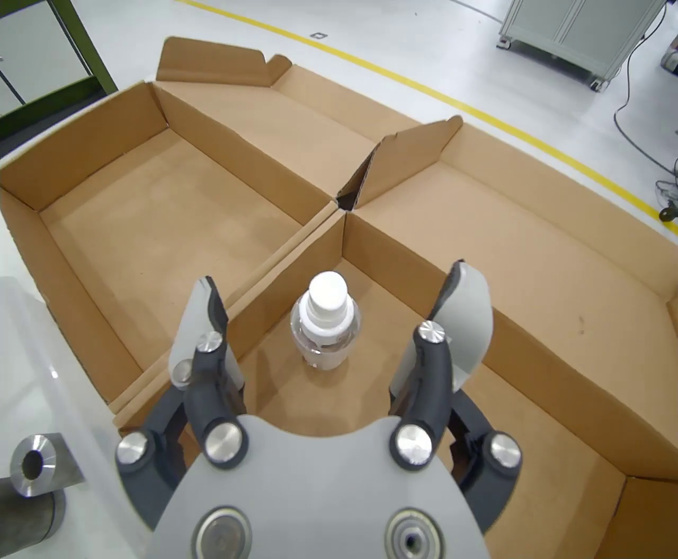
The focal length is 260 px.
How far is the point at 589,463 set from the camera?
7.06 inches

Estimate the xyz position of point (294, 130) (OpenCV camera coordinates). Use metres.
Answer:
(-0.041, -0.170, 0.298)

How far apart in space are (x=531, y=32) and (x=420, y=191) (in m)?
2.87

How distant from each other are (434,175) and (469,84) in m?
1.94

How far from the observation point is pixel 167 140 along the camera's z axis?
34.4 centimetres

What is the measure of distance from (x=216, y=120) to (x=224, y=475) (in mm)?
303

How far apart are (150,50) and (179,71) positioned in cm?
233.8

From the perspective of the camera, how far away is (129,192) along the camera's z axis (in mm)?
303

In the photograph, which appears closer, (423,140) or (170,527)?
(170,527)

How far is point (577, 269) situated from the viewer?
234mm

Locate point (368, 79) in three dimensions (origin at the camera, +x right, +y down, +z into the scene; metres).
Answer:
(0.262, -1.254, 1.579)

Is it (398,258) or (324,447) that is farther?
(398,258)

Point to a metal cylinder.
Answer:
(33, 467)

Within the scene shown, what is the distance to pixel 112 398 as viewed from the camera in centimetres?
15.1

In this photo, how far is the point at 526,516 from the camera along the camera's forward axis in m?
0.17

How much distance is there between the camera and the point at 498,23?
7.499 feet

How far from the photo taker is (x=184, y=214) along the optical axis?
0.944 feet
